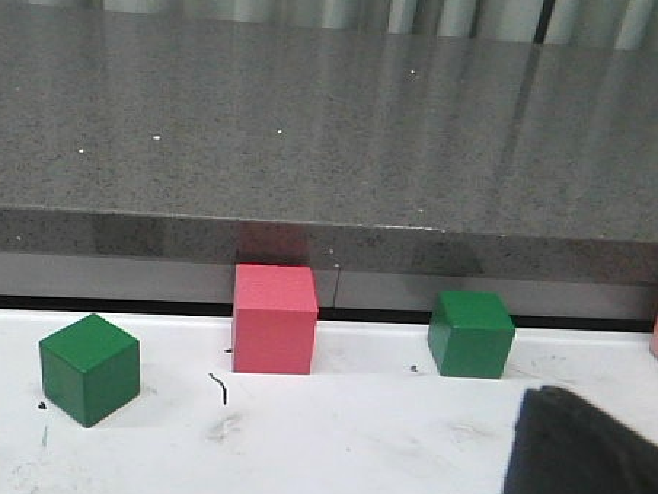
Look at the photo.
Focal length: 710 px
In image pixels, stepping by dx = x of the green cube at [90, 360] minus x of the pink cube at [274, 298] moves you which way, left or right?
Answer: left
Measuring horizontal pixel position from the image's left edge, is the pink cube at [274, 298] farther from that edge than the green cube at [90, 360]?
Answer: yes
